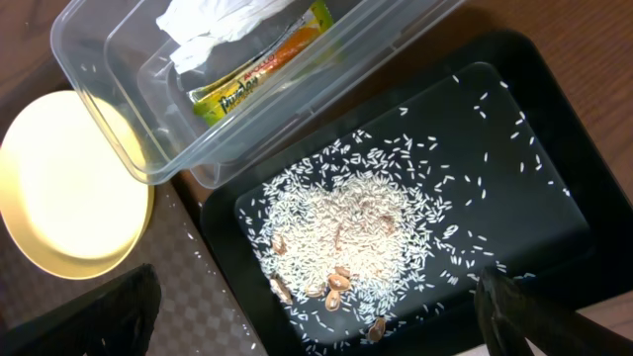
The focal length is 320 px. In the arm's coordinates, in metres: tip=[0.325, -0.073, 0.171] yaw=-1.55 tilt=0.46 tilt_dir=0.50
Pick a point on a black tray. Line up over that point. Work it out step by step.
Black tray: pixel (579, 263)
Spot straight below the gripper: (362, 214)
Offset right in the picture ≈ 0.157 m
Offset up in the picture ≈ -0.030 m
Picture right, in the arm's axes = (cos(yaw), sin(yaw)) = (cos(-1.55), sin(-1.55)) = (0.021, -1.000)
Picture up, in the arm's axes = (-sin(yaw), cos(yaw)) = (1.000, 0.021)
Move = offset right × picture right + offset up × picture up = 0.157 × (0.021, -1.000) + (-0.030) × (1.000, 0.021) = (-0.027, -0.158) m
Goal = tip + move = (0.325, -0.073) + (-0.027, -0.158) = (0.298, -0.231) m
Distance to move = √((-0.027)² + (-0.158)²) = 0.160 m
Lined up to begin with (within 0.02 m)? 0.160 ≥ 0.02, so no
